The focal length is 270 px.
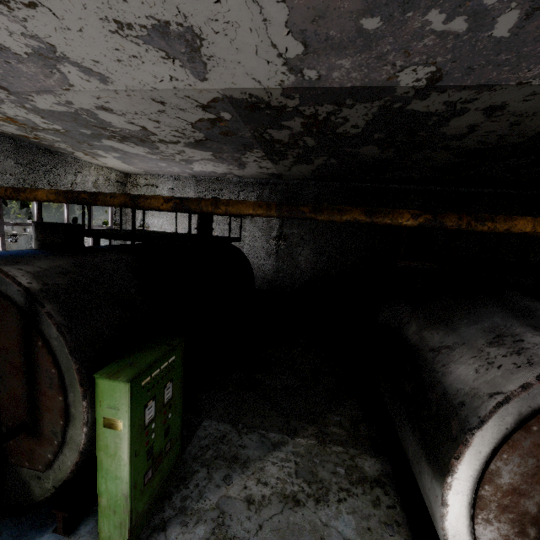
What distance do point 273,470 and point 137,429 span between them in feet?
9.29

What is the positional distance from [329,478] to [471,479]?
297 centimetres

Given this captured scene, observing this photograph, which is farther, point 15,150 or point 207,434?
point 15,150

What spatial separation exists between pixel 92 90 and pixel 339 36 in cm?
507

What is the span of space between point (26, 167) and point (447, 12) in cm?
1337

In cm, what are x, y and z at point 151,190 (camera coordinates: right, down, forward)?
(-669, -450, 1523)

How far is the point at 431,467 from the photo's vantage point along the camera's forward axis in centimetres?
294

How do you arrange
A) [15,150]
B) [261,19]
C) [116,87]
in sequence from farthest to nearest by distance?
[15,150] > [116,87] > [261,19]

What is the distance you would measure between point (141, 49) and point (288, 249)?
1082cm

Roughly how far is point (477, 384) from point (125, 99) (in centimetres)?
787

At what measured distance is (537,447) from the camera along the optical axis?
242 centimetres

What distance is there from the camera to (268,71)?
14.5 feet

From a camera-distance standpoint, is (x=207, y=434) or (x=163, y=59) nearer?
(x=163, y=59)

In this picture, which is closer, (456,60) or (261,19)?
(261,19)

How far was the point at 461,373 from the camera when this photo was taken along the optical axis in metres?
3.06

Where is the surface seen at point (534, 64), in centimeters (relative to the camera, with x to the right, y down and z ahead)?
(372, -289, 379)

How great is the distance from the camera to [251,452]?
5301 millimetres

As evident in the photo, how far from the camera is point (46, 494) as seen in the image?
3643 mm

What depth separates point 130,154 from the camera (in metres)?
10.9

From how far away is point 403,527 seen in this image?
4.13 metres

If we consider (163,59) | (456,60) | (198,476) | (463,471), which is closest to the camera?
(463,471)

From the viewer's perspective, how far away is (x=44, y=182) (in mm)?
10938

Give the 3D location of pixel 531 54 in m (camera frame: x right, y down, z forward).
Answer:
(3.49, -2.88, 3.60)
